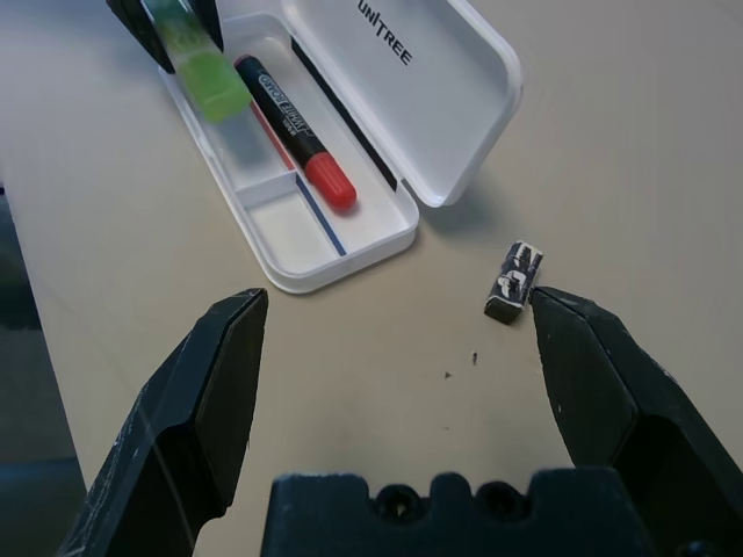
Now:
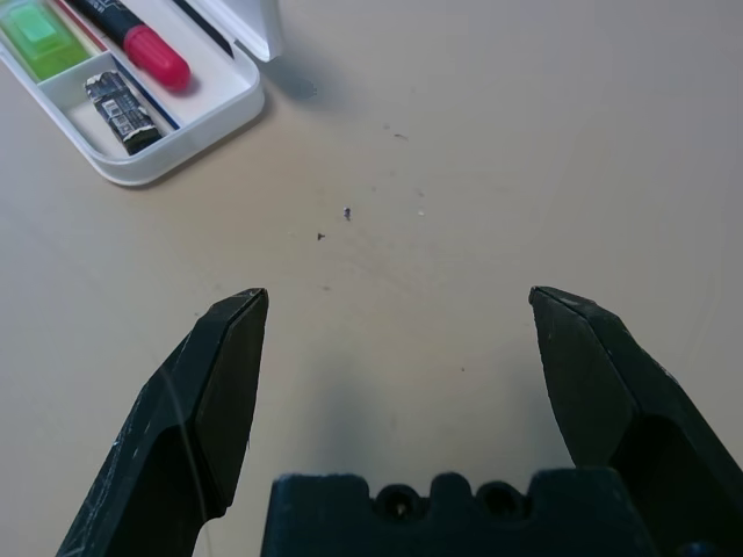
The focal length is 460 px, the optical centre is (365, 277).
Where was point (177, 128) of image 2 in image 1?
[339, 249]
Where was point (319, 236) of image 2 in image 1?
[448, 376]
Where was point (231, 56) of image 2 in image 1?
[393, 189]
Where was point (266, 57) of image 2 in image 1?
[433, 203]
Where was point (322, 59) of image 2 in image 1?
[469, 203]
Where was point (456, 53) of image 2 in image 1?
[592, 219]
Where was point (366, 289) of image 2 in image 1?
[485, 439]
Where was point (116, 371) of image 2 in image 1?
[257, 469]
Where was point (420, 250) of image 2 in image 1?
[539, 409]
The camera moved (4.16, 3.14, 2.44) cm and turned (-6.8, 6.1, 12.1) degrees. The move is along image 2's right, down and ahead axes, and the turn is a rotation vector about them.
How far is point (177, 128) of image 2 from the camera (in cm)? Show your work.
Match in image 1: (339, 249)
Lens distortion: small
Corrected for the turn = (339, 249) rotated by (6.8, -6.1, -12.1) degrees = (278, 205)
Shift in x = 278 - 177 = 101 px
Pixels from centre = 278 - 365 = -87 px
Depth = (focal length · move right - pixels from centre · move ahead) / shift = (460 · 4.16 - (-87) · 2.44) / 101 = (1913.6 - (-212.28)) / 101 = 2125.88 / 101 = 21.0 cm
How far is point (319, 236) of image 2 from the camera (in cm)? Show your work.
Match in image 1: (448, 376)
Lens distortion: small
Corrected for the turn = (448, 376) rotated by (6.8, -6.1, -12.1) degrees = (410, 306)
Shift in x = 410 - 319 = 91 px
Pixels from centre = 410 - 365 = 45 px
Depth = (focal length · move right - pixels from centre · move ahead) / shift = (460 · 4.16 - 45 · 2.44) / 91 = (1913.6 - 109.8) / 91 = 1803.8 / 91 = 19.8 cm
